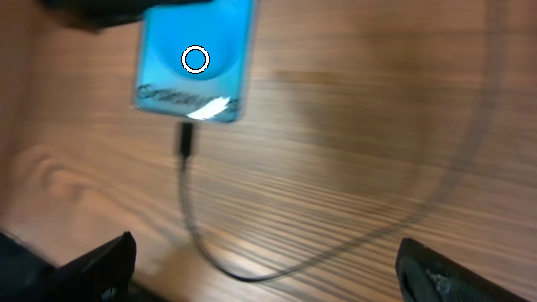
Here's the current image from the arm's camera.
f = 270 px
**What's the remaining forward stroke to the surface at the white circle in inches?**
4.5 inches

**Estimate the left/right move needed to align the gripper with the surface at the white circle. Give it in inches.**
Left by 1.8 inches

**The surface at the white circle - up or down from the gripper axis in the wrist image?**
Up

